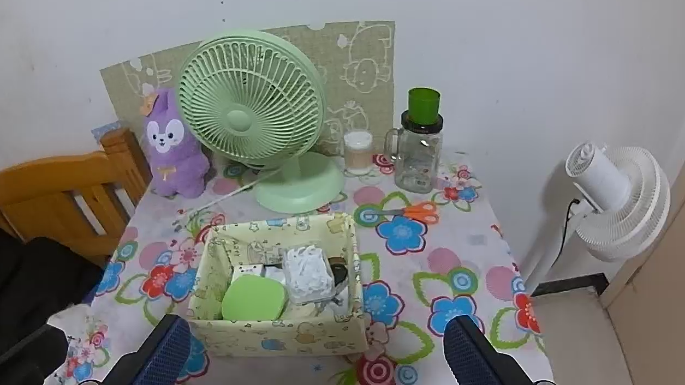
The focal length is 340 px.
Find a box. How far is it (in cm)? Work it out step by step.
Position in the image: (259, 240)
Edge pixels: (268, 219), (279, 355)
Size in the image = √((279 - 268)² + (355 - 219)²) = 136 px
Actual size ≈ 17.5 cm
Depth = focal length · actual size / size in the image = 340 · 17.5 / 136 = 43.8 cm
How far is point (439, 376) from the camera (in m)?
0.363
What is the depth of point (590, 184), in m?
0.529
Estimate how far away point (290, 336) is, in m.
0.351
